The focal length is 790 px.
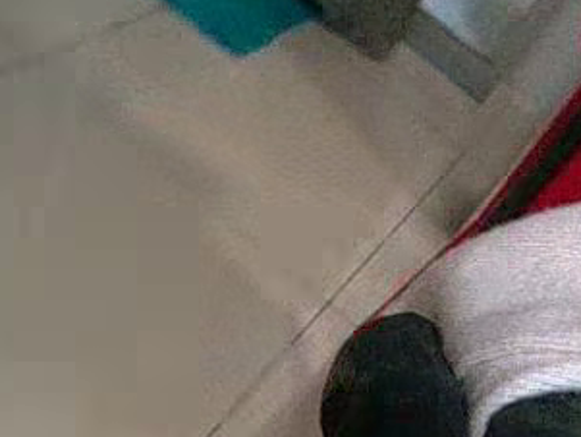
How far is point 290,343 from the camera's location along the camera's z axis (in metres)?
0.98

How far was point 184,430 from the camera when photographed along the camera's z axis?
867mm

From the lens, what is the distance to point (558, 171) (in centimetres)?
59.7

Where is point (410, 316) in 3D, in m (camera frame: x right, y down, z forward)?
(0.012, 0.010, 0.077)

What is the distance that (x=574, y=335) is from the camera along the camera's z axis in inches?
2.83

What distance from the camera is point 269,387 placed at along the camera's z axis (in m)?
0.93

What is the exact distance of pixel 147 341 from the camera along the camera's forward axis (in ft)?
2.99

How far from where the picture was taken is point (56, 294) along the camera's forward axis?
2.986 feet

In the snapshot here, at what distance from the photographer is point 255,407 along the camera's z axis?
35.92 inches

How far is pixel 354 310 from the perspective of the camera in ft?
3.45
